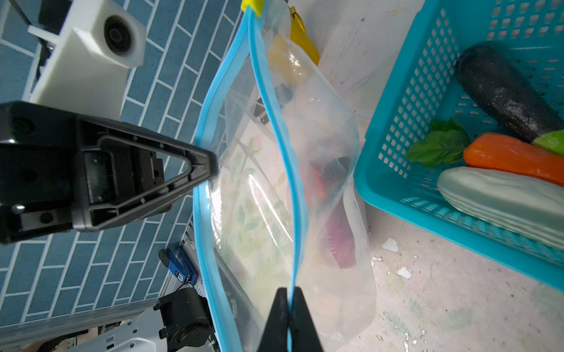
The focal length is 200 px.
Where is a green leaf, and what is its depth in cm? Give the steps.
Location: (439, 146)
Edges: (427, 135), (458, 159)
Size in the image = √((458 - 427)² + (159 - 135)²) = 39 px
Physical size ≈ 5.0 cm
Distance = focal length × physical size / size in the image = 200 × 5.0 / 39 = 25.6 cm
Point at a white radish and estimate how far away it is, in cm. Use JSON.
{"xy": [500, 198], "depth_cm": 19.1}
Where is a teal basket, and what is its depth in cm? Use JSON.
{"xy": [397, 122], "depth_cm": 22.9}
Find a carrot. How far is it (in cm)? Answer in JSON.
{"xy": [513, 158], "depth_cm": 19.9}
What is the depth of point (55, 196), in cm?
10.4
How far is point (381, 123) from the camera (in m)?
0.22
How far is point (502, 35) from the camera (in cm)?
23.5
